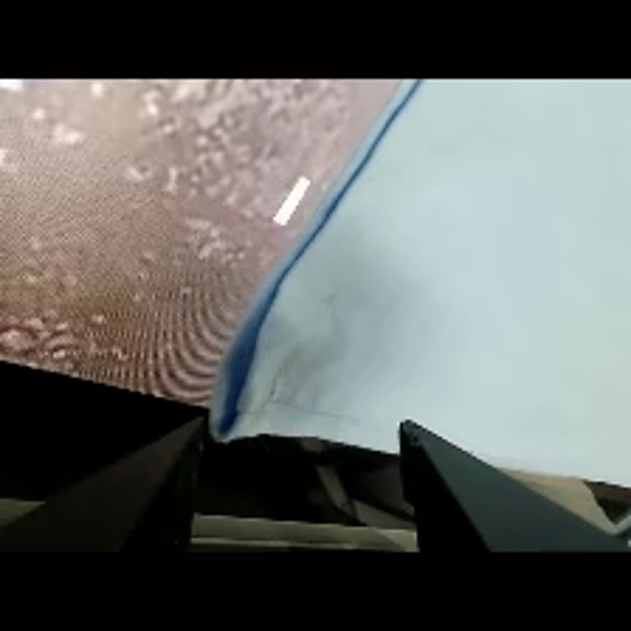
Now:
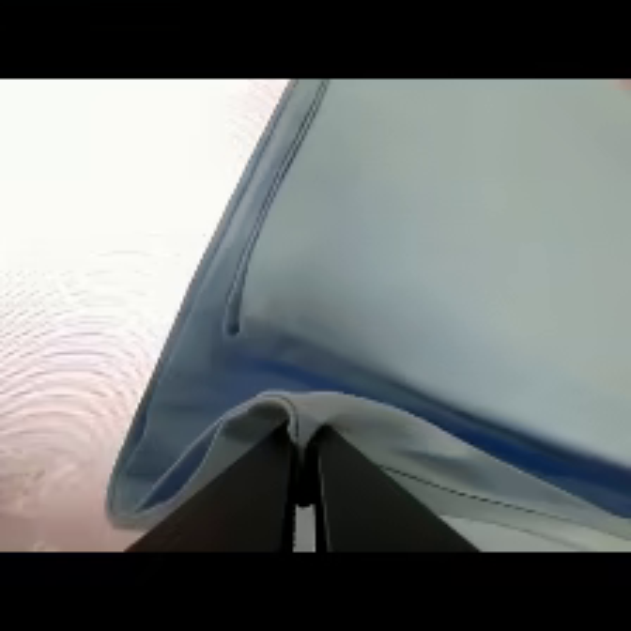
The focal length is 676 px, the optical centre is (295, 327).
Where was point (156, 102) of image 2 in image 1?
out of view
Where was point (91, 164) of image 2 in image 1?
out of view
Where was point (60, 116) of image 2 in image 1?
out of view
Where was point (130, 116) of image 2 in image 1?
out of view
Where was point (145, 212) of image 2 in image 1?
out of view
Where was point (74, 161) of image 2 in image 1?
out of view
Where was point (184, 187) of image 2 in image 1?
out of view
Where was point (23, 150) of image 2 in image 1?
out of view
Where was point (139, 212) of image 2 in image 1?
out of view
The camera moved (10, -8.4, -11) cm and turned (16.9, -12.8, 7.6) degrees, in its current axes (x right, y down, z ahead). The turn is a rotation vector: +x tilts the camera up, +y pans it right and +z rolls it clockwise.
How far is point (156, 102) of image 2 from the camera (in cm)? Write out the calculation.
In image 1: out of view, so can't triangulate
Estimated depth ~ 21.4 cm
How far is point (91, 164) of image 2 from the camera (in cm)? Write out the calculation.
In image 1: out of view, so can't triangulate
Estimated depth ~ 21.1 cm
